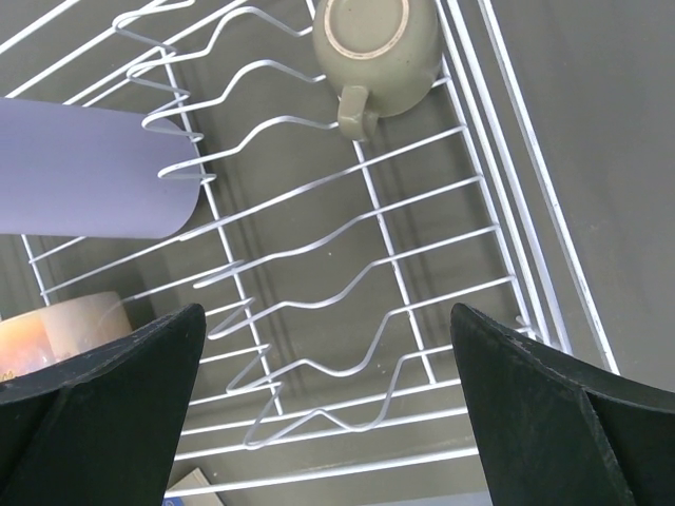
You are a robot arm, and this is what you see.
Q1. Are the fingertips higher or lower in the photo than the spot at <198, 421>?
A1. In the photo, the fingertips appear higher than the spot at <198, 421>.

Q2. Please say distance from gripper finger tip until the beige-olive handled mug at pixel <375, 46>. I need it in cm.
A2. I estimate 12.6 cm.

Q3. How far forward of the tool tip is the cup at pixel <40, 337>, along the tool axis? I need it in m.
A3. Around 0.040 m forward.

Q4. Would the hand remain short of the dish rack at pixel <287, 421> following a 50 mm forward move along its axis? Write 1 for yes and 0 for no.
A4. 0

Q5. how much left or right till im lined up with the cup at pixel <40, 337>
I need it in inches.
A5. I'd say 6.9 in left.

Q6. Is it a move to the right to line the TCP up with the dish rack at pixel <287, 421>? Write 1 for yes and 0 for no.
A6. 0

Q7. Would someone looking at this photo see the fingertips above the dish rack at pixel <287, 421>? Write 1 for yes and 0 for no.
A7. 1.

